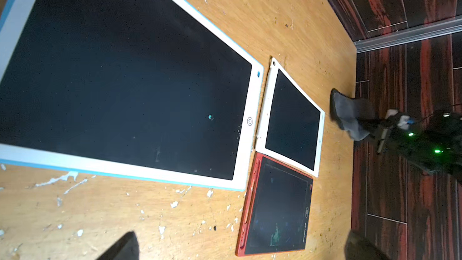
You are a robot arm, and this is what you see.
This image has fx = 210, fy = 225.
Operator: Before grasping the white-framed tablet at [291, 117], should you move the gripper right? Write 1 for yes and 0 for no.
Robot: 1
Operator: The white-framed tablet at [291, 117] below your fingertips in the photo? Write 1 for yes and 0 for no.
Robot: 0
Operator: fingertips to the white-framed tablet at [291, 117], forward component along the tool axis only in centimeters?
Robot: 32.0 centimetres
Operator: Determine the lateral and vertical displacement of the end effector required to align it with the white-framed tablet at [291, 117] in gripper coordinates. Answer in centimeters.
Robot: right: 11.0 centimetres / down: 9.7 centimetres
